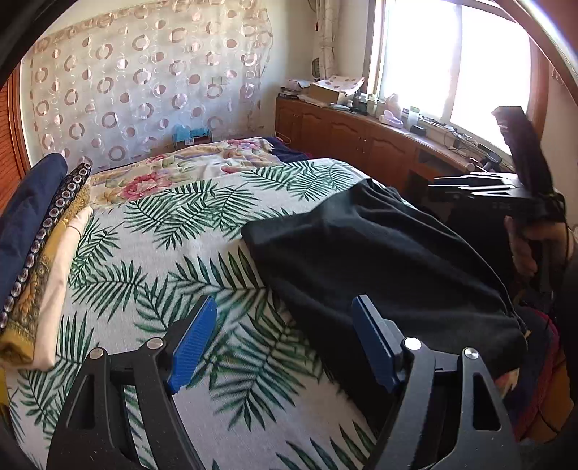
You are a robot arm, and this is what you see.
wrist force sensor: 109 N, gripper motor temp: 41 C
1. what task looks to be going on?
handling or folding laundry
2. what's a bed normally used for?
sleeping or resting
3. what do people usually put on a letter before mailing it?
a postage stamp
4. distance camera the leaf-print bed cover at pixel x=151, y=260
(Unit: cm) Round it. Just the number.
21
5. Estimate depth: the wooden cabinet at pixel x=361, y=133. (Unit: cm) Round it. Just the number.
130
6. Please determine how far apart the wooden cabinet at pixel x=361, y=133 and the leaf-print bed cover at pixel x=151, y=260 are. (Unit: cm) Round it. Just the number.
148
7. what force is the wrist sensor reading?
109 N
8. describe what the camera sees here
A dark garment lies on a bed with a leaf-print cover, with gripper jaws in the foreground, another gripper held at the right, and a wooden cabinet by a bright window.
